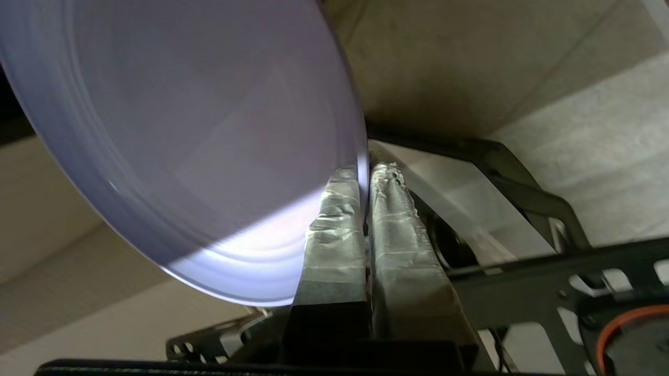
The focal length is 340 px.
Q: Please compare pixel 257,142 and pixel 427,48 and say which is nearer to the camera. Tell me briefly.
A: Pixel 257,142, by the look of it.
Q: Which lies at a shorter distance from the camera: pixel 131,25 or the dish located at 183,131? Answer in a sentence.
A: Pixel 131,25 is nearer the lens.
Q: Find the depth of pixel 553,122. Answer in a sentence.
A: That's 24.1 inches.
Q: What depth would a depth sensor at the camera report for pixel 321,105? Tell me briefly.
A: About 6.0 inches from the camera.
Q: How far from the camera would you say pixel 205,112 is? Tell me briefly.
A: Approximately 7.7 inches.
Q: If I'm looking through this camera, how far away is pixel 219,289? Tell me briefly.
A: Close to 7.9 inches.
